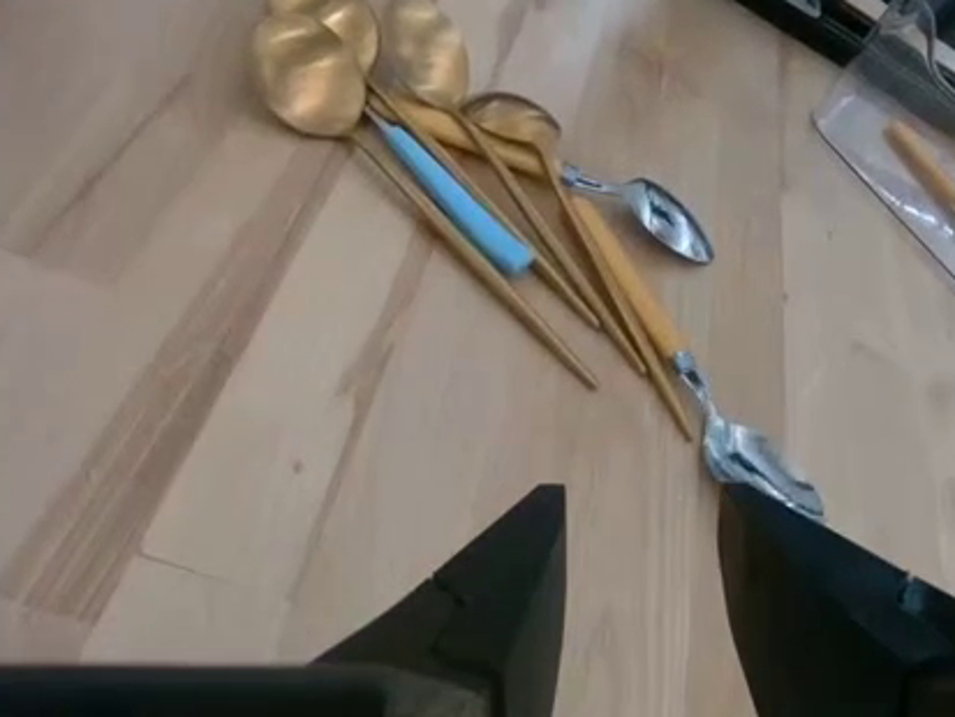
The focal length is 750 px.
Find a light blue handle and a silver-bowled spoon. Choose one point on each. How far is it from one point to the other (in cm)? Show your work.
Light blue handle: at (505, 250), depth ~ 32.5 cm
Silver-bowled spoon: at (660, 209), depth ~ 38.6 cm
Difference in the image plane ~ 8.1 cm
Depth difference = 38.6 - 32.5 = 6.1 cm
Straight-line distance = sqrt(difference in the image plane**2 + depth difference**2) = sqrt(8.1**2 + 6.1**2) = 10.1 cm
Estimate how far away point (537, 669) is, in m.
0.077
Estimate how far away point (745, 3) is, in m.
0.591
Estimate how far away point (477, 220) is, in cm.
32.8
